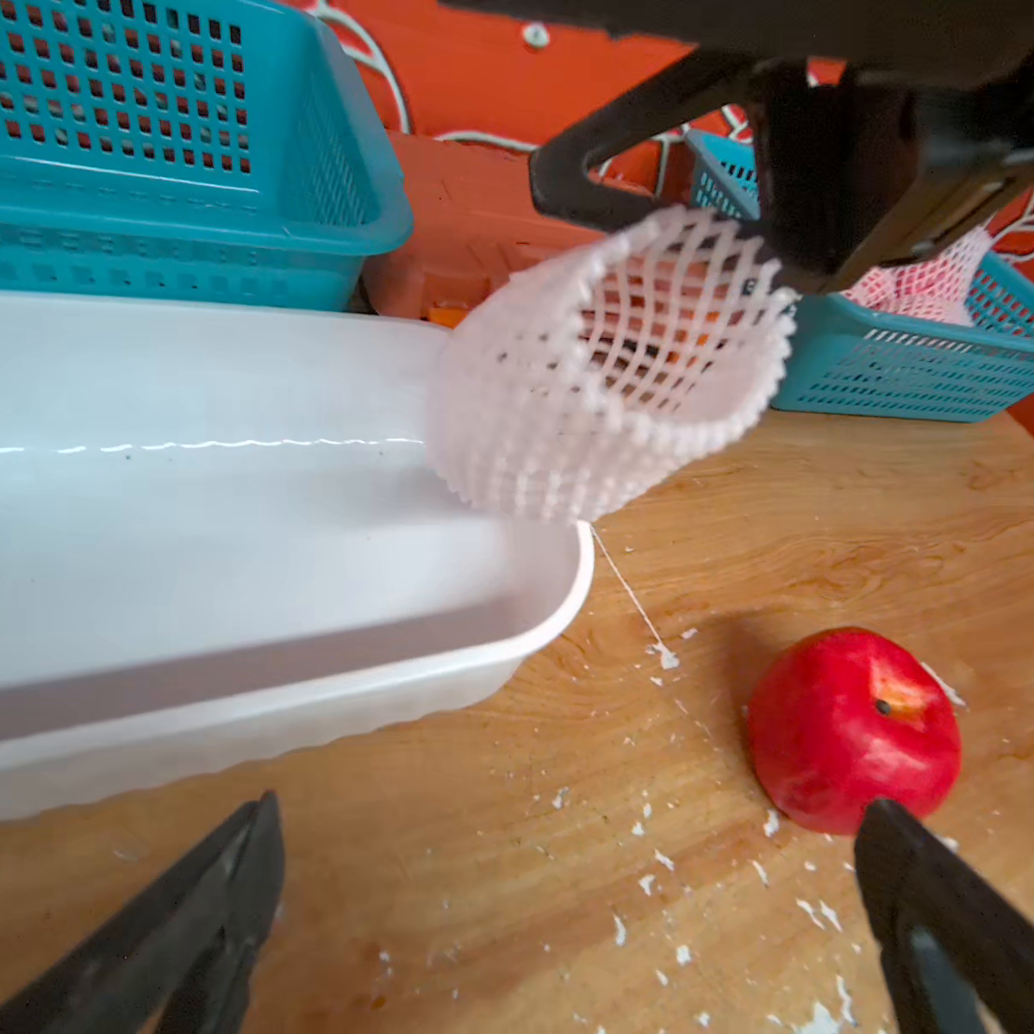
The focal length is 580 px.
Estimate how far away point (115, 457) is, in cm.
24.2
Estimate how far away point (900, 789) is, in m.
0.209
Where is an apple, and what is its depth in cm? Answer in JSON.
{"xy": [856, 730], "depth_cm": 21.0}
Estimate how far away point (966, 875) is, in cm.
7.6
